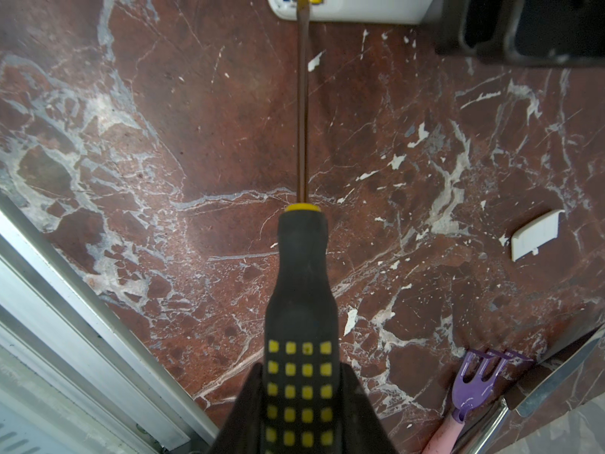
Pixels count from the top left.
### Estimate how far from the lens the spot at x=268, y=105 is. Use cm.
14.9 cm.

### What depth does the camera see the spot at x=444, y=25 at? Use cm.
9.0 cm.

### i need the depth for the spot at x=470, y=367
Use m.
0.304 m.

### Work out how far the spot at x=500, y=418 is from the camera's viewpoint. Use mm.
339 mm.

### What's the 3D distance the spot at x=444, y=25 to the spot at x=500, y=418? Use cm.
44.4 cm.

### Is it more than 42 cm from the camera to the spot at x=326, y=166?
Nope.

